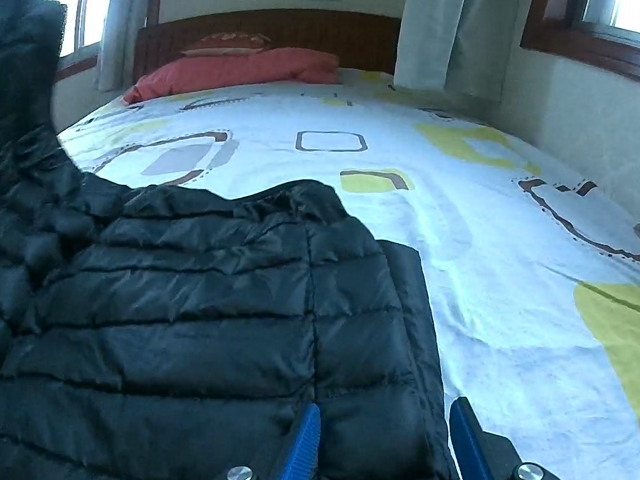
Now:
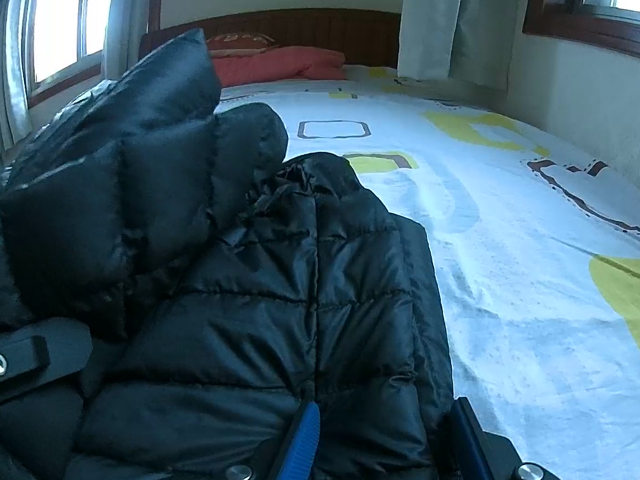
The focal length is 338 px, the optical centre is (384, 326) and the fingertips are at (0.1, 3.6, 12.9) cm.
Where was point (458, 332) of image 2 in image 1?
[452, 360]
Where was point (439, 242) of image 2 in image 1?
[435, 269]
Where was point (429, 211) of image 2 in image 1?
[425, 236]
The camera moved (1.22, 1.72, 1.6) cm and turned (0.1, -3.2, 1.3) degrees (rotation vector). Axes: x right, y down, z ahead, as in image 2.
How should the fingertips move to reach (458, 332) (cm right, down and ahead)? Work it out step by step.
Match in image 1: (452, 360)
Lens distortion: small
Without the rotation = (452, 360) rotated by (-0.1, 3.2, -1.3) degrees = (473, 359)
Shift in y = 359 - 332 = 27 px
Pixels from centre = 359 - 326 = 33 px
Depth = (focal length * move down - pixels from centre * move ahead) / shift = (338 * 1.72 - 33 * 1.6) / 27 = (581.36 - 52.8) / 27 = 528.56 / 27 = 19.6 cm
Right of the camera = (x - centre x) * depth / focal length = (458 - 384) * 19.6 / 338 = 4.3 cm
Down from the camera = (y - centre y) * depth / focal length = (332 - 326) * 19.6 / 338 = 0.3 cm
From the fingertips = (right, down, depth) - fingertips = (4.3, 0.3, 19.6) - (0.1, 3.6, 12.9) = (4.2, -3.3, 6.7) cm
Between the fingers? no
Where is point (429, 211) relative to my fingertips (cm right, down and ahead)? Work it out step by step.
Match in image 1: (425, 236)
Lens distortion: too large to triangulate
Depth ~ 26.8 cm
Right of the camera ~ 3.7 cm
Down from the camera ~ -9.6 cm
From the fingertips = (right, down, depth) - fingertips = (3.7, -9.6, 26.8) - (0.1, 3.6, 12.9) = (3.6, -13.2, 13.9) cm
Between the fingers? no
